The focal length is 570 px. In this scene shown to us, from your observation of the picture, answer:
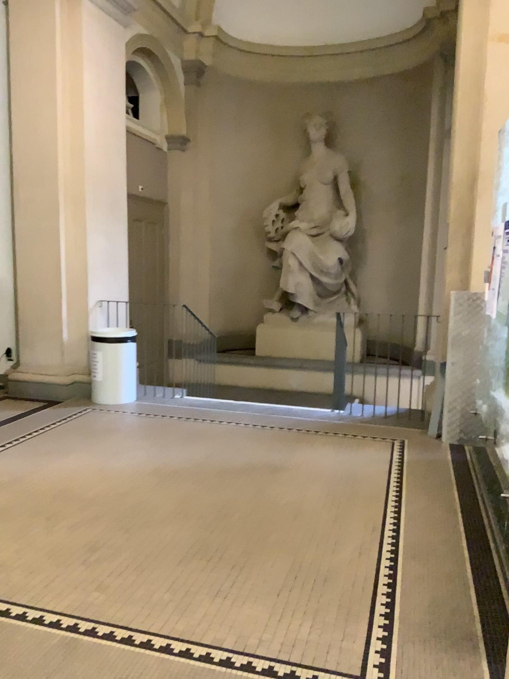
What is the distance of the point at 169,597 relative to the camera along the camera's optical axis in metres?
2.44

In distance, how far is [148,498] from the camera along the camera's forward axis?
11.3ft

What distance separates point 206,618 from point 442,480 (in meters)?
2.12

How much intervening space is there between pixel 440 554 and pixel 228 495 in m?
1.29

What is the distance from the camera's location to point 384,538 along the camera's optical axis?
9.86ft

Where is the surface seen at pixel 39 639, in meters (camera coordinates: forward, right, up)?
(2.17, -0.83, -1.15)

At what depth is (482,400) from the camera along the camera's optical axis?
445cm

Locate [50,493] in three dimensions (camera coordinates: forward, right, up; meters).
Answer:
(3.47, -1.25, -0.95)

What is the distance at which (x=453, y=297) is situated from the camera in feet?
15.5

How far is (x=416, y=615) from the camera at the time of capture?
236 centimetres

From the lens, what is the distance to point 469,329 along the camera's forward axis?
4621mm

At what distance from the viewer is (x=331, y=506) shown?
3.39 metres

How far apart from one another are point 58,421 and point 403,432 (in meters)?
2.96

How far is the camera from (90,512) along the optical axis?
324 centimetres

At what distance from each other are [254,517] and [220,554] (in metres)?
0.46

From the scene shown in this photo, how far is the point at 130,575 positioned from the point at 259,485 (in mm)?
1249

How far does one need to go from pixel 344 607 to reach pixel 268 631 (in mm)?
369

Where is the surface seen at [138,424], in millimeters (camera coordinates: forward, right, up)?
(4930, -1021, -754)
